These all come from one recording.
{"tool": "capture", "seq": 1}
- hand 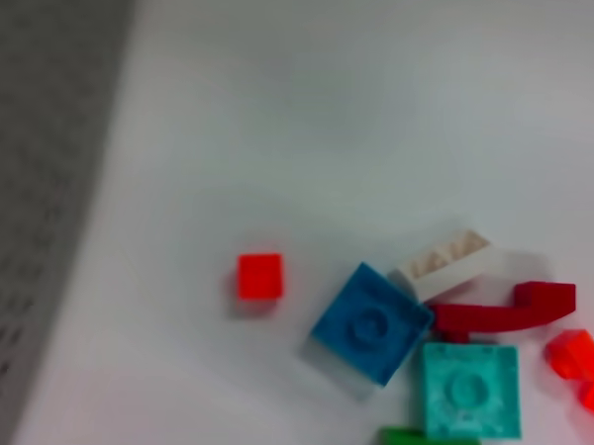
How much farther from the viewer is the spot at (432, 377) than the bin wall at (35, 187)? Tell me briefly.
The gap is 1.5 inches.
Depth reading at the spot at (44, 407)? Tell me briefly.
Estimated at 8.4 inches.
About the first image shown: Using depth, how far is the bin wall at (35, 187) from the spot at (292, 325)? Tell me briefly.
That's roughly 3.9 inches.
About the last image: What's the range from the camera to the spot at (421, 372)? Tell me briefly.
About 8.4 inches.
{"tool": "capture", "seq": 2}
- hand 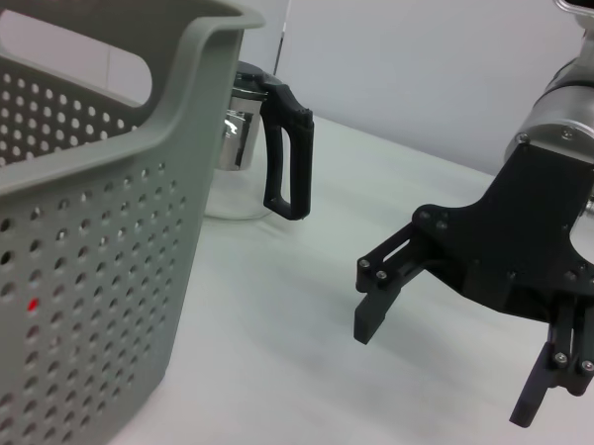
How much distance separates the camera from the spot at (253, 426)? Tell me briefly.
The spot at (253, 426) sits about 12.1 inches away.
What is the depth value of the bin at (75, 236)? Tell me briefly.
Estimated at 7.5 inches.
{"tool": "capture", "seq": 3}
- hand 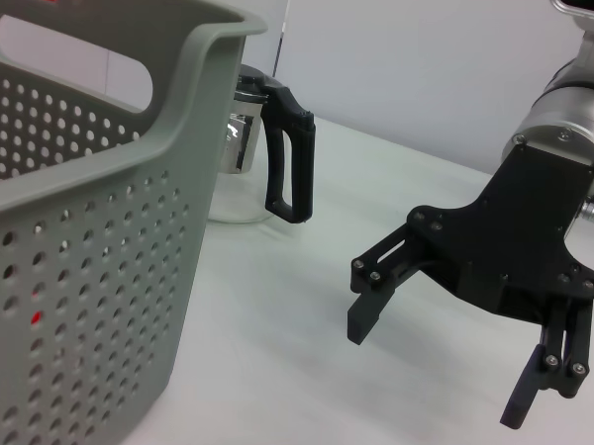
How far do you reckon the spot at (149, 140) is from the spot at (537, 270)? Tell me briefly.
It's about 7.5 inches.
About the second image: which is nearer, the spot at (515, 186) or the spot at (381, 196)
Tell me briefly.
The spot at (515, 186) is in front.
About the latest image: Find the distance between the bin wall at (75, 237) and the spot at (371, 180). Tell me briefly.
roughly 20.8 inches
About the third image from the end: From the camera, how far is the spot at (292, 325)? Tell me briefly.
About 8.6 inches from the camera.
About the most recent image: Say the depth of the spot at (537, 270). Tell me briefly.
11.3 inches from the camera.
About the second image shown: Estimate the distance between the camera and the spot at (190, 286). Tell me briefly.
Maybe 16.0 inches.
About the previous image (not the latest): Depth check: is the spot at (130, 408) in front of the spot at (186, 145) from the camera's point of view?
Nope.
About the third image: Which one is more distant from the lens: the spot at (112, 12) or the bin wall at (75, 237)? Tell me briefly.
The spot at (112, 12) is the more distant one.
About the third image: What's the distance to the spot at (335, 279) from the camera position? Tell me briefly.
About 18.3 inches.
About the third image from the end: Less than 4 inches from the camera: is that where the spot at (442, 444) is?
Nope.
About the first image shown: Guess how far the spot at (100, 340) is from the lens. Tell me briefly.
8.6 inches from the camera.
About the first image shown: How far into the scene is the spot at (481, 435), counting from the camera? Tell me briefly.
8.1 inches from the camera.
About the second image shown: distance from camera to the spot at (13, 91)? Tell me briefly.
13.4 inches.
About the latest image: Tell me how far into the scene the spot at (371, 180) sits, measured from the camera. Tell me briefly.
It's roughly 27.0 inches from the lens.
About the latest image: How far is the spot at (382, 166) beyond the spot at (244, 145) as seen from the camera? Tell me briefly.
Something like 9.5 inches.
